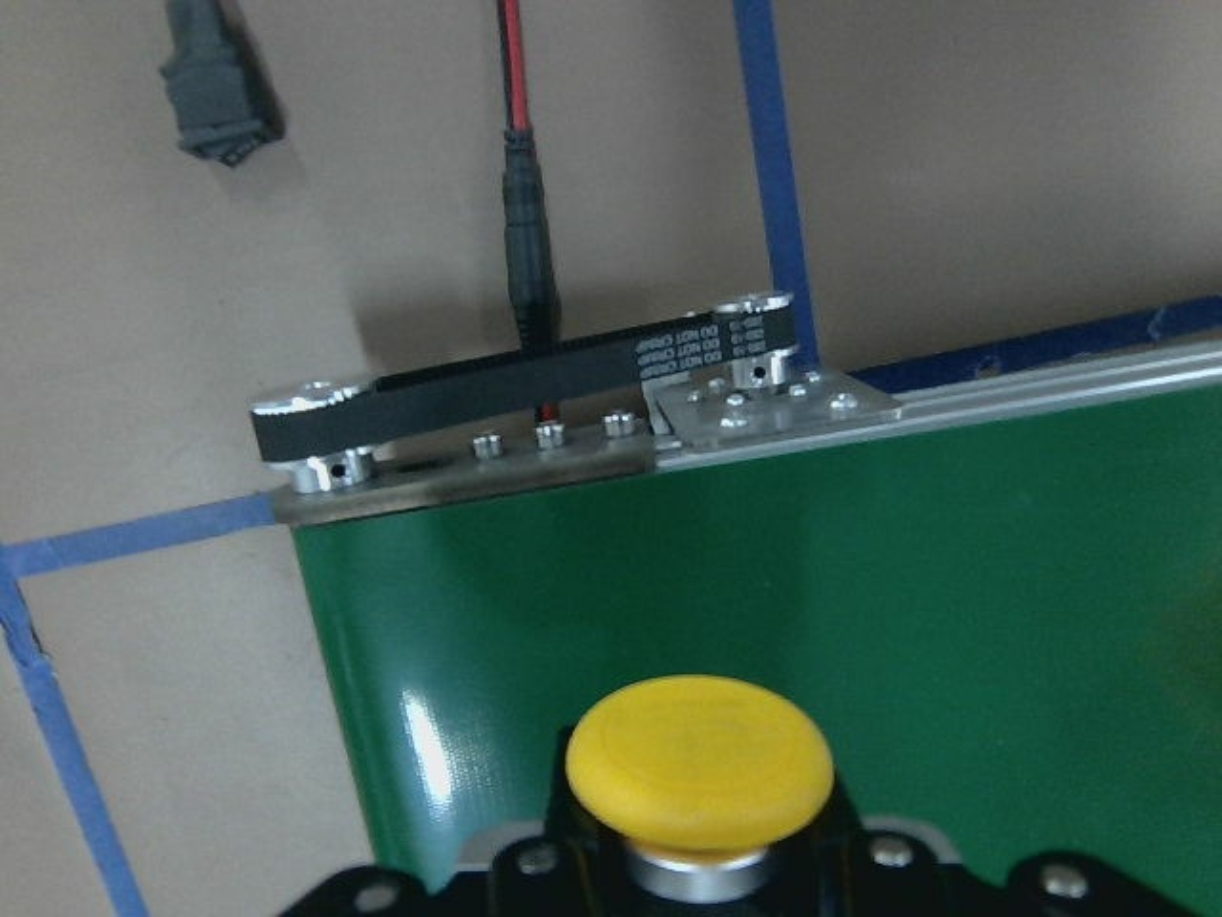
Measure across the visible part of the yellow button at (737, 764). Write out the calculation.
Actual size ≈ 3.9 cm
Endpoints: (568, 764), (831, 764)
Size in the image = 831 − 568 = 263 px
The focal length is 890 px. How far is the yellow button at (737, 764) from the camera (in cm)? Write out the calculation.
Depth = focal length × actual size / size in the image = 890 × 3.9 / 263 = 13.2 cm
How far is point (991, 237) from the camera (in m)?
0.22
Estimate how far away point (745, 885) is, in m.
0.12
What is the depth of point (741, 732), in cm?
13.7
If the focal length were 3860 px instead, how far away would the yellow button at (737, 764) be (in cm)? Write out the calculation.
Depth = focal length × actual size / size in the image = 3860 × 3.9 / 263 = 57.2 cm
